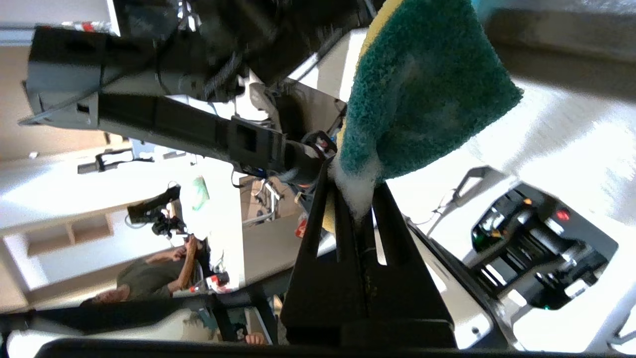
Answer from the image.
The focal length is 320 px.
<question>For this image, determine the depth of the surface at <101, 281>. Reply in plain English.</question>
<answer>It's 3.15m away.</answer>
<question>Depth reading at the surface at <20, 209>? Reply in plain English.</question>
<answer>Estimated at 2.67m.</answer>
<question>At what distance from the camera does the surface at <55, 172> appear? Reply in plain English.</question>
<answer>I'd estimate 2.88m.</answer>
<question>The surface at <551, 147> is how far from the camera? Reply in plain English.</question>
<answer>The camera is 0.31m from the surface at <551, 147>.</answer>
